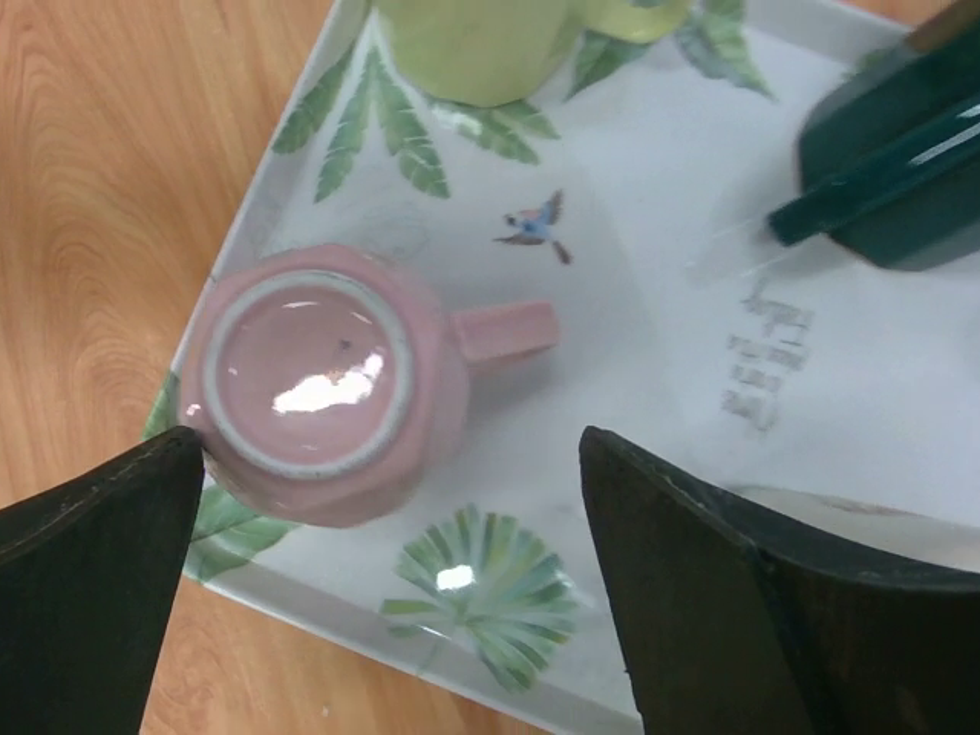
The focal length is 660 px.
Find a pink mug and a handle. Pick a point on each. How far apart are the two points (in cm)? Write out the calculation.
Pink mug: pixel (333, 360), depth ≈ 14.7 cm
Handle: pixel (940, 144), depth ≈ 19.4 cm
Gap in the image plane ≈ 18.8 cm
Depth gap = 19.4 − 14.7 = 4.7 cm
Distance = √(gap in the image plane² + depth gap²) = √(18.8² + 4.7²) = 19.4 cm
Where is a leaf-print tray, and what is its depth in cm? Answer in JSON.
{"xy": [454, 588], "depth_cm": 24.9}
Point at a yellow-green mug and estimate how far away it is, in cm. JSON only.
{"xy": [476, 49], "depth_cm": 23.6}
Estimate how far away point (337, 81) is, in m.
0.271
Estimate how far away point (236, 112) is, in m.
0.274
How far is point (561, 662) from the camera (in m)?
0.247
